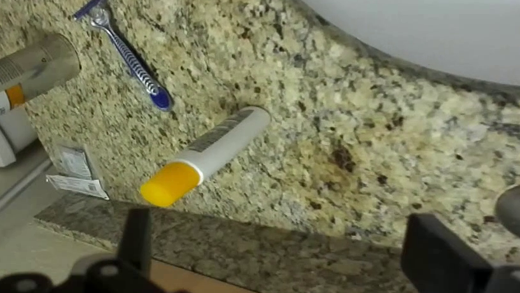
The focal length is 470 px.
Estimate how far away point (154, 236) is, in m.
0.521
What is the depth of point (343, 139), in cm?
32.8
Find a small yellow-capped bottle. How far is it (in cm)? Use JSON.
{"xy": [228, 141], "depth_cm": 33.8}
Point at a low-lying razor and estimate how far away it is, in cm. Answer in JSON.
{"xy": [131, 57], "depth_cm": 44.3}
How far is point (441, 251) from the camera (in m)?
0.137
